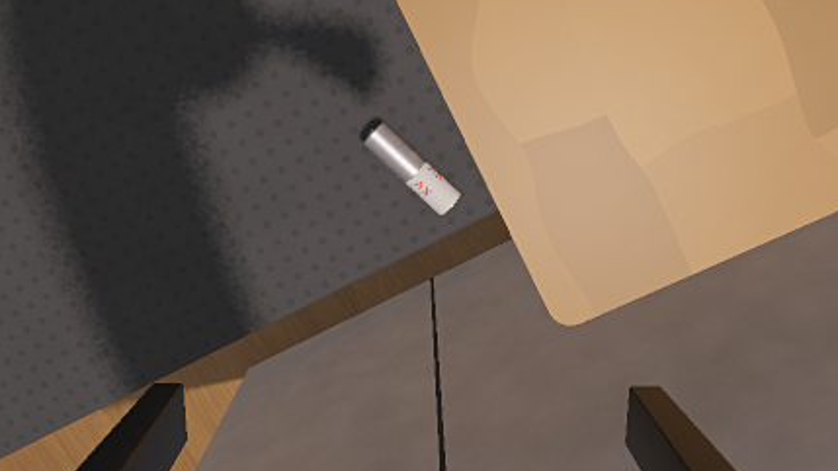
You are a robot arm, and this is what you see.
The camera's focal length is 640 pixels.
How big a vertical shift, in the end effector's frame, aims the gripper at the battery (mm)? 12 up
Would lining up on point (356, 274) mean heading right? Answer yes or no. No.
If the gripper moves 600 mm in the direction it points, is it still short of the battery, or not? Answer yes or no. No.
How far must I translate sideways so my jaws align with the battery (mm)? 4 right
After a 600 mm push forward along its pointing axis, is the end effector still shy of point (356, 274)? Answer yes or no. No.
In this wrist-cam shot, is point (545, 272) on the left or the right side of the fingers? right
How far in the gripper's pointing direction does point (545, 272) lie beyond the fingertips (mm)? 271
